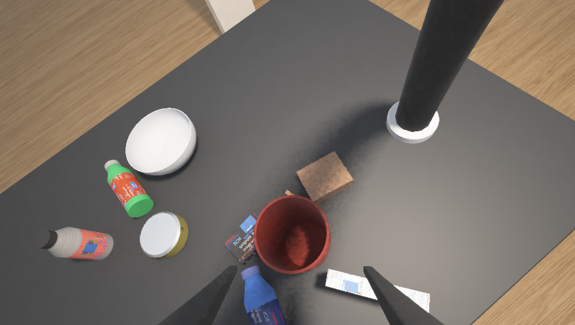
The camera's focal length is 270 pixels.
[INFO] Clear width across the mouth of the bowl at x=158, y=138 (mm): 149
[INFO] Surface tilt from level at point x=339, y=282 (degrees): 0
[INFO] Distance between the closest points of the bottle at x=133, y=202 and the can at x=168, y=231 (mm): 36
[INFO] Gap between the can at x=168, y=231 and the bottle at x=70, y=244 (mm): 86
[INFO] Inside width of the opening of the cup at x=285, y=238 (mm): 91
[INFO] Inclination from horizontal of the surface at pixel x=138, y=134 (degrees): 80
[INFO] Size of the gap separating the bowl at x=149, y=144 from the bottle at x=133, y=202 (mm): 25
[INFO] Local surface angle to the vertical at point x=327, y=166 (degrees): 90
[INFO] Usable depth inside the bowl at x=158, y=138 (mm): 59
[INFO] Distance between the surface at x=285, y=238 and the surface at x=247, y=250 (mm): 70
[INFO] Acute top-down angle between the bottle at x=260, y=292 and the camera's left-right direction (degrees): 65
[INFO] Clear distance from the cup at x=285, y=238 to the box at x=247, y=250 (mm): 22
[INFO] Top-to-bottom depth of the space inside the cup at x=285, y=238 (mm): 140
